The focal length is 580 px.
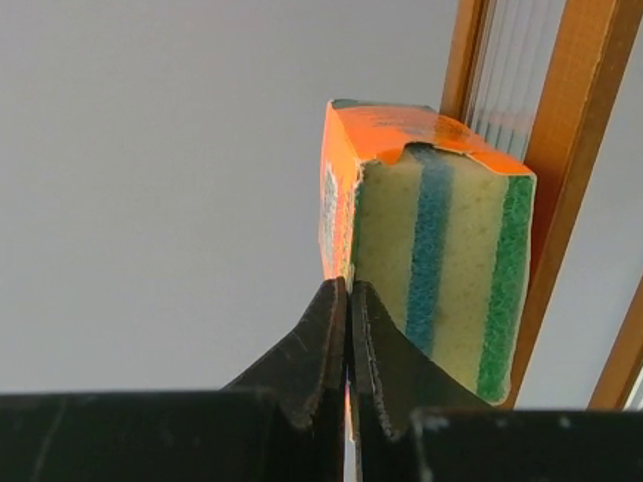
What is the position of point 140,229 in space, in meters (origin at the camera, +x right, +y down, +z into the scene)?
(-0.129, -0.009, 0.424)

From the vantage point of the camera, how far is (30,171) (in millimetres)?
397

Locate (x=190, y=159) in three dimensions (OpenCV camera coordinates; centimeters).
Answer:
(-8.6, -5.4, 39.1)

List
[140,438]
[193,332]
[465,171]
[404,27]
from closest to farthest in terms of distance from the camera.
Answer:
[140,438]
[465,171]
[404,27]
[193,332]

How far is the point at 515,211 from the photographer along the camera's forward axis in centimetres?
14.3

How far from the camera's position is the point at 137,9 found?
0.34 meters

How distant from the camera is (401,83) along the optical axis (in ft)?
1.19

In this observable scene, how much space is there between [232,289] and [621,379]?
274 millimetres

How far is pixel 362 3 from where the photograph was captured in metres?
0.33

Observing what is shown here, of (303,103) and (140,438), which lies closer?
(140,438)

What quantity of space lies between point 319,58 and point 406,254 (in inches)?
9.46

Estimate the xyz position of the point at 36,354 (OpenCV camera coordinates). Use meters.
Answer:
(-0.230, 0.092, 0.482)

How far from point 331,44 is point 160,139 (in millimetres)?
129

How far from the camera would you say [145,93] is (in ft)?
1.21

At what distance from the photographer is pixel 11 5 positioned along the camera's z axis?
1.119ft

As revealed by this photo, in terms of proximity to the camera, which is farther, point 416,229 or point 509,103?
point 509,103

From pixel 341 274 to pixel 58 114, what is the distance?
0.30m

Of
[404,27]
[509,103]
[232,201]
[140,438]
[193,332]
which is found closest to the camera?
[140,438]

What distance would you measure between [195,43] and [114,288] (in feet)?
0.67

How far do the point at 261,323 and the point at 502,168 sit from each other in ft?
1.14

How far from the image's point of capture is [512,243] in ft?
0.47

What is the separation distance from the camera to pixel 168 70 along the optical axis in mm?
360

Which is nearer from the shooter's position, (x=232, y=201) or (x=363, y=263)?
(x=363, y=263)
